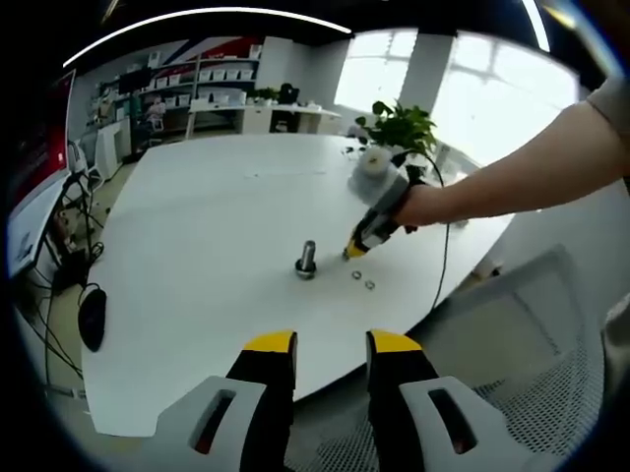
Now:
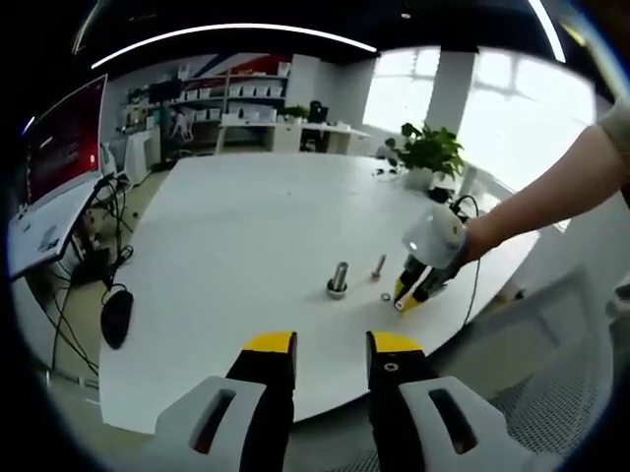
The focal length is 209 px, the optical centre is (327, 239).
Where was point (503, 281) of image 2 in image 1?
[478, 259]
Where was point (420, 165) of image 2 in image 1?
[392, 143]
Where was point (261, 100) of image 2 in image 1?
[231, 84]
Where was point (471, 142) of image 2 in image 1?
[445, 123]
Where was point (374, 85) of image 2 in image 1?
[347, 65]
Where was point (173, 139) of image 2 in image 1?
[144, 129]
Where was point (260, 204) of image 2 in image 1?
[227, 187]
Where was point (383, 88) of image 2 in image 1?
[356, 68]
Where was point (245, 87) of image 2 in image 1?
[215, 71]
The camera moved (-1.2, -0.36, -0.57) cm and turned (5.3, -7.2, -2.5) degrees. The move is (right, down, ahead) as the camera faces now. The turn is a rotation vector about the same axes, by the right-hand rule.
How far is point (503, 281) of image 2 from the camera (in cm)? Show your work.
Match in image 1: (478, 259)
Lens distortion: too large to triangulate
Depth ≈ 46.9 cm
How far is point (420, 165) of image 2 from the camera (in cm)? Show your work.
Match in image 1: (392, 143)
Lens distortion: too large to triangulate
Depth ≈ 89.5 cm
